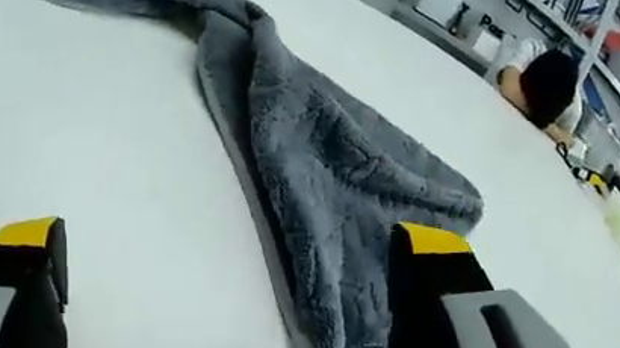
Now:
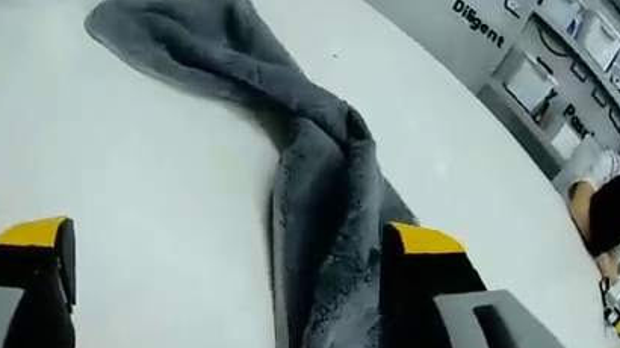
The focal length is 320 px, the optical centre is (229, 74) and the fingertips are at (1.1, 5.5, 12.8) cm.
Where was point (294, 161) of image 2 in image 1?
[206, 36]
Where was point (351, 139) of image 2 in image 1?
[252, 22]
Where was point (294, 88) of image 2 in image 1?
out of view
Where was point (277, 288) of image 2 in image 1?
[221, 126]
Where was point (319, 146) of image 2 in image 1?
[226, 26]
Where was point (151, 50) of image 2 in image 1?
out of view
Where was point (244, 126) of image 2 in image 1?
[162, 31]
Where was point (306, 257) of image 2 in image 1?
[238, 97]
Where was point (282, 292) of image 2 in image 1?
[225, 125]
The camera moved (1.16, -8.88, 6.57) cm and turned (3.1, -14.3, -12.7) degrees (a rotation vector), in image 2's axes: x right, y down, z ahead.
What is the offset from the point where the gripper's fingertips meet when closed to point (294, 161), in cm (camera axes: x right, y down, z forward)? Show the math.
Same point in image 1: (206, 36)
Lens distortion: small
Without the rotation = (206, 36) rotated by (-3.1, 14.3, 12.7) degrees = (293, 58)
Shift in y = 58 - 161 = -103 px
Pixels from centre = 58 - 74 = -16 px
Depth = (focal length * move down - pixels from centre * move ahead) / shift = (320 * (-8.88) - (-16) * 6.57) / (-103) = (-2841.6 - (-105.12)) / (-103) = -2736.48 / (-103) = 26.6 cm
Right of the camera: about 5.7 cm
Down from the camera: about 7.6 cm
From the fingertips = (right, down, depth) - fingertips = (5.7, 7.6, 26.6) - (1.1, 5.5, 12.8) = (4.6, 2.1, 13.8) cm
Between the fingers? no
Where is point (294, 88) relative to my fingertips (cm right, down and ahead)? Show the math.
Same point in image 1: out of view, so can't triangulate
Estimated depth: about 31.3 cm
Right of the camera = (x - centre x) * depth / focal length = (294 - 229) * 31.3 / 320 = 6.4 cm
Down from the camera = (y - centre y) * depth / focal length = (88 - 74) * 31.3 / 320 = 1.4 cm
From the fingertips = (right, down, depth) - fingertips = (6.4, 1.4, 31.3) - (1.1, 5.5, 12.8) = (5.3, -4.1, 18.5) cm
Between the fingers? no
